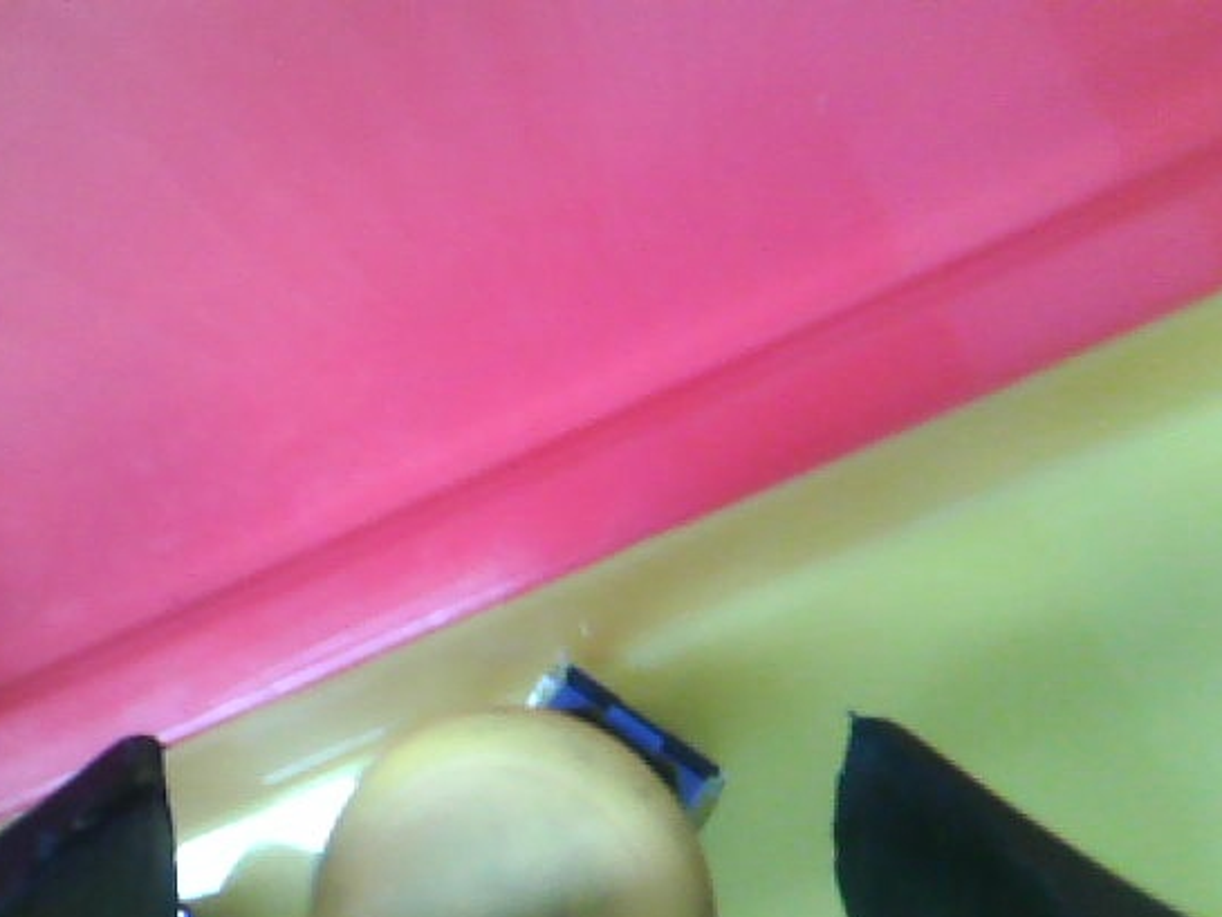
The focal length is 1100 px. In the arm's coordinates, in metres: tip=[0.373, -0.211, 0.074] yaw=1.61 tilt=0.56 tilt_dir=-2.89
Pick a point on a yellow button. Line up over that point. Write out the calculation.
Yellow button: pixel (514, 886)
Spot straight below the gripper: (527, 815)
Offset right in the image ≈ 0.001 m
Offset up in the image ≈ -0.005 m
Image right, in the arm's axes = (cos(yaw), sin(yaw)) = (cos(1.61), sin(1.61)) = (-0.039, 0.999)
Image up, in the arm's axes = (-sin(yaw), cos(yaw)) = (-0.999, -0.039)
Move = offset right × image right + offset up × image up = 0.001 × (-0.039, 0.999) + (-0.005) × (-0.999, -0.039) = (0.005, 0.001) m
Goal = tip + move = (0.373, -0.211) + (0.005, 0.001) = (0.378, -0.210) m
Length of the move = √(0.005² + 0.001²) = 0.005 m
Lined up to begin with (within 0.02 m)? 0.005 < 0.02, so yes
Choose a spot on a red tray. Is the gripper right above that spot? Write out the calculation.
Red tray: pixel (350, 290)
Spot straight below the gripper: (527, 815)
Offset right in the image ≈ -0.037 m
Offset up in the image ≈ 0.086 m
Image right, in the arm's axes = (cos(yaw), sin(yaw)) = (cos(1.61), sin(1.61)) = (-0.039, 0.999)
Image up, in the arm's axes = (-sin(yaw), cos(yaw)) = (-0.999, -0.039)
Move = offset right × image right + offset up × image up = -0.037 × (-0.039, 0.999) + 0.086 × (-0.999, -0.039) = (-0.084, -0.040) m
Goal = tip + move = (0.373, -0.211) + (-0.084, -0.040) = (0.289, -0.251) m
Length of the move = √((-0.084)² + (-0.040)²) = 0.093 m
Lined up (within 0.02 m)? 0.093 ≥ 0.02, so no
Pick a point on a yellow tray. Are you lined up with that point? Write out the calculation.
Yellow tray: pixel (956, 584)
Spot straight below the gripper: (527, 815)
Offset right in the image ≈ 0.059 m
Offset up in the image ≈ 0.029 m
Image right, in the arm's axes = (cos(yaw), sin(yaw)) = (cos(1.61), sin(1.61)) = (-0.039, 0.999)
Image up, in the arm's axes = (-sin(yaw), cos(yaw)) = (-0.999, -0.039)
Move = offset right × image right + offset up × image up = 0.059 × (-0.039, 0.999) + 0.029 × (-0.999, -0.039) = (-0.031, 0.058) m
Goal = tip + move = (0.373, -0.211) + (-0.031, 0.058) = (0.342, -0.153) m
Length of the move = √((-0.031)² + 0.058²) = 0.066 m
Lined up (within 0.02 m)? 0.066 ≥ 0.02, so no
